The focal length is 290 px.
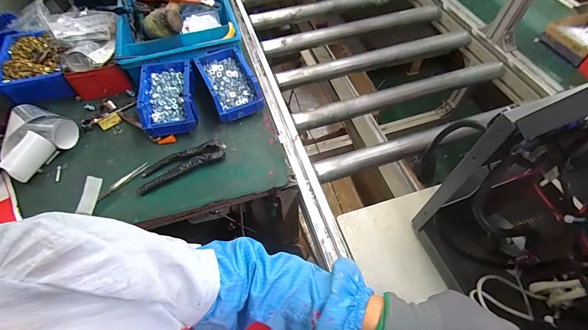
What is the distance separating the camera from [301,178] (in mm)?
579

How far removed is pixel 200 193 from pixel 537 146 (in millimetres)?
505

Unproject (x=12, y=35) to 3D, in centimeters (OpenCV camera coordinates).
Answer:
(-69.4, -32.0, 71.3)

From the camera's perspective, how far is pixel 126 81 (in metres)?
0.670

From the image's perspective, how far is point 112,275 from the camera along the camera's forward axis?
212 millimetres

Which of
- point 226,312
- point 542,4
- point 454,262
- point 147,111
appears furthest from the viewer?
point 542,4

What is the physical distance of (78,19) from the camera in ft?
2.139

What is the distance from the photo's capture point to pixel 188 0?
0.780 meters

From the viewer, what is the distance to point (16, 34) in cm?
71.3

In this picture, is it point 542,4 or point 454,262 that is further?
point 542,4

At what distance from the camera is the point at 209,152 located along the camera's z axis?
22.58 inches

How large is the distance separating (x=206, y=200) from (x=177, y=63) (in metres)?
0.346

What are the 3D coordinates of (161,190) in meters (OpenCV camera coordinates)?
(-0.246, 0.048, 0.539)

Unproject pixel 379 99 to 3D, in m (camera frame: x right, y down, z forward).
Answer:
(0.214, -0.165, 0.723)

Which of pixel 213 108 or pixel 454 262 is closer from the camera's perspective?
pixel 454 262

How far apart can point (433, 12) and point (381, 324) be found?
1013 millimetres

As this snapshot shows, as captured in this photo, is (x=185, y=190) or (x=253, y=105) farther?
(x=253, y=105)

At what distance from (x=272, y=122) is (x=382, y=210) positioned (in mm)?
300

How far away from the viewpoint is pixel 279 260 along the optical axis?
1.256 feet

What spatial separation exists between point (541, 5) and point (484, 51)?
0.324m

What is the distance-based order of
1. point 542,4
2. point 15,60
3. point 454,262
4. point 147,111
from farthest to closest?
point 542,4 → point 15,60 → point 147,111 → point 454,262

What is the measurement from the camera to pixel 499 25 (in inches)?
30.78

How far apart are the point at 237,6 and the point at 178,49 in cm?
46.8
